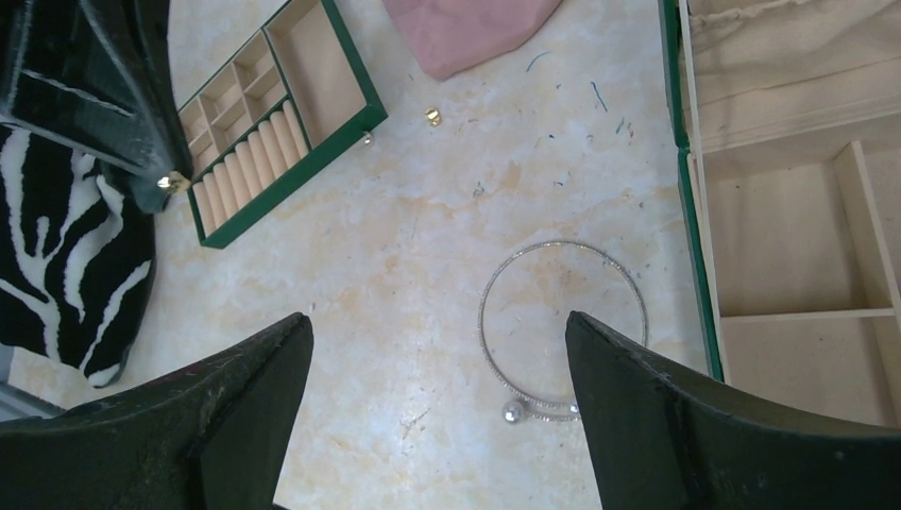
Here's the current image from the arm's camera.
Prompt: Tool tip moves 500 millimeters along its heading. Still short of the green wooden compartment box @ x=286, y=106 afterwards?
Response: nope

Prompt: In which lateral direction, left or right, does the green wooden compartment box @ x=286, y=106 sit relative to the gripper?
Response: left

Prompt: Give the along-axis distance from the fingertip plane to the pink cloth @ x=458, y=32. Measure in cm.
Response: 26

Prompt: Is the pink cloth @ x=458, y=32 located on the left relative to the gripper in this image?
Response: nope

